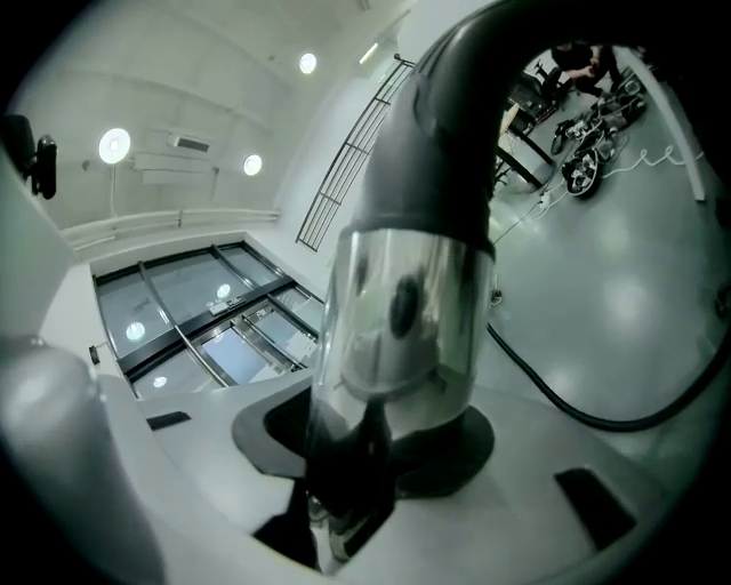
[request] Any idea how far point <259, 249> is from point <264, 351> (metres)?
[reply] approximately 2.89 m
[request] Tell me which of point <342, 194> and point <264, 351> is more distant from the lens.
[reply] point <342, 194>
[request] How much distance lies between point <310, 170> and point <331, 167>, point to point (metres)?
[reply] approximately 0.72 m
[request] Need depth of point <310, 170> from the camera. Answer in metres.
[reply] approximately 4.40 m
